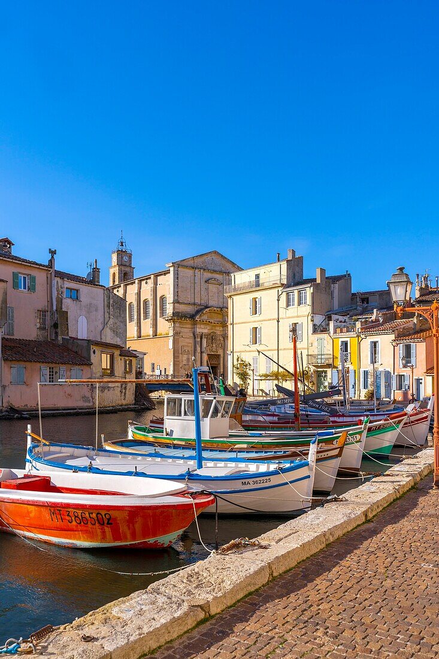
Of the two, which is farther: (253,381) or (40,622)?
(253,381)

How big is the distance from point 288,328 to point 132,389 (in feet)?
50.4

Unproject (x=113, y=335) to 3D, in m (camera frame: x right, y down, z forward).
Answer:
(-9.89, 0.53, 50.69)

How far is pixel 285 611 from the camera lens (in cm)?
513

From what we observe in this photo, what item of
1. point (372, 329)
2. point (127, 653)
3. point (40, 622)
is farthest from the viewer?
point (372, 329)

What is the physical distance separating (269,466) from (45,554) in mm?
5587

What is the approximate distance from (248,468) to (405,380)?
27842mm

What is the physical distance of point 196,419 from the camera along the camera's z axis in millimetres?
12297

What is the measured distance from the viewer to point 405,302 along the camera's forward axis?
417 inches

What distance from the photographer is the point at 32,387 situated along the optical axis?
37.9 m

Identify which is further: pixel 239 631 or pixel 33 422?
pixel 33 422

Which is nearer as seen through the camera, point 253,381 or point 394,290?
point 394,290

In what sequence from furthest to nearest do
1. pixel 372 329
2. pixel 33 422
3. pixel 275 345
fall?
pixel 275 345 → pixel 372 329 → pixel 33 422

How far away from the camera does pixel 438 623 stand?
4.86 m

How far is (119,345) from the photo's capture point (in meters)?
46.5

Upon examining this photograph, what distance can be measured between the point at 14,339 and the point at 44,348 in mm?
2225

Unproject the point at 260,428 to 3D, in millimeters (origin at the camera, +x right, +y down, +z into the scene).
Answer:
(1697, 4130, 22625)

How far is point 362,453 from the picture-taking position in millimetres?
16703

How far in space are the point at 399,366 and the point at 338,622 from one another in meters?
35.8

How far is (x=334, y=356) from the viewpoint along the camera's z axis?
145 feet

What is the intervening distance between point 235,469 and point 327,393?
63.5 ft

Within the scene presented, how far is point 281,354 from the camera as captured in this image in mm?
50938

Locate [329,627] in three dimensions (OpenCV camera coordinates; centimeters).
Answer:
(97, 262, 478)
